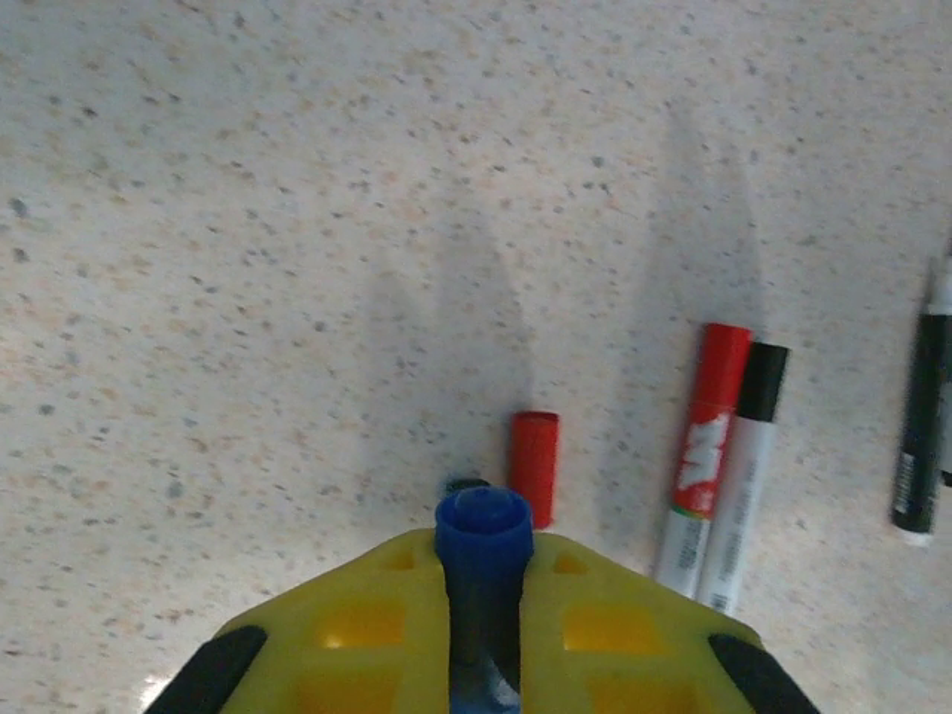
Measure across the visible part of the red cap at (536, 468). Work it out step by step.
Physical span ≈ 1.5 cm
Opposite edges: (511, 467), (556, 470)
Span in the image = √((556 - 511)² + (470 - 467)²) = 45 px
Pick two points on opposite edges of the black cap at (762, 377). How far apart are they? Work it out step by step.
Physical span ≈ 3.0 cm
Opposite edges: (753, 420), (770, 346)
Span in the image = √((770 - 753)² + (420 - 346)²) = 76 px
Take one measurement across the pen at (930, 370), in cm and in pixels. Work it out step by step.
Physical span ≈ 14.6 cm
Opposite edges: (908, 542), (946, 256)
Span in the image = √((946 - 908)² + (542 - 256)²) = 289 px
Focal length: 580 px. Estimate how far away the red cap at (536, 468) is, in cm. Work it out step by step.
Distance from the camera = focal length · physical span / span in the image = 580 · 1.5 / 45 = 19.3 cm
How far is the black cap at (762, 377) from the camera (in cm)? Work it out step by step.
Distance from the camera = focal length · physical span / span in the image = 580 · 3.0 / 76 = 22.9 cm
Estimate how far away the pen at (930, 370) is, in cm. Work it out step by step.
Distance from the camera = focal length · physical span / span in the image = 580 · 14.6 / 289 = 29.3 cm
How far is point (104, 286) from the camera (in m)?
0.153
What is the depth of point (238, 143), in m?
0.159
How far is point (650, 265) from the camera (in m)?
0.215
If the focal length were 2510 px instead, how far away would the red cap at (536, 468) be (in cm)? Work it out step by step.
Distance from the camera = focal length · physical span / span in the image = 2510 · 1.5 / 45 = 83.7 cm
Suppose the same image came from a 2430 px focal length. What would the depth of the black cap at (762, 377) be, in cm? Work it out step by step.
Distance from the camera = focal length · physical span / span in the image = 2430 · 3.0 / 76 = 95.9 cm
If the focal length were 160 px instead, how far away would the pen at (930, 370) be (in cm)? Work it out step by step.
Distance from the camera = focal length · physical span / span in the image = 160 · 14.6 / 289 = 8.1 cm
